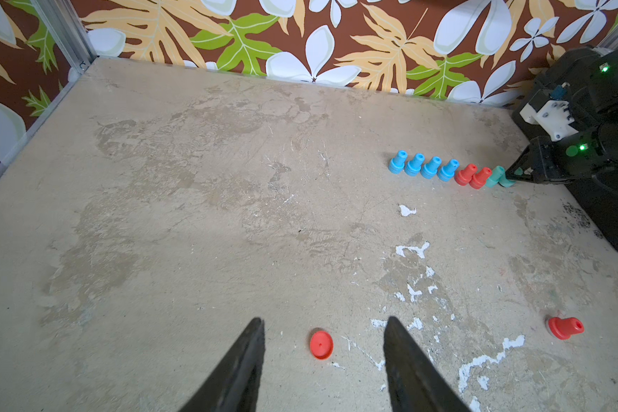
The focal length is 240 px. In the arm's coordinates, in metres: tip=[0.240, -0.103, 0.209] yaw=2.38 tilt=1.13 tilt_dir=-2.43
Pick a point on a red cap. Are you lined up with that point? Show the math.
Red cap: pixel (321, 340)
Going straight down, the gripper lands at: (288, 367)
Error right in the image ≈ 0.035 m
Error up in the image ≈ 0.024 m
Image right, in the arm's axes = (cos(yaw), sin(yaw)) = (cos(2.38), sin(2.38)) = (-0.724, 0.690)
Image up, in the arm's axes = (-sin(yaw), cos(yaw)) = (-0.690, -0.724)
Move = error right × image right + error up × image up = 0.035 × (-0.724, 0.690) + 0.024 × (-0.690, -0.724) = (-0.042, 0.007) m
New position = tip + move = (0.240, -0.103) + (-0.042, 0.007) = (0.198, -0.096) m
Length of the move = √((-0.042)² + 0.007²) = 0.043 m
Lined up (within 0.02 m)? 0.043 ≥ 0.02, so no
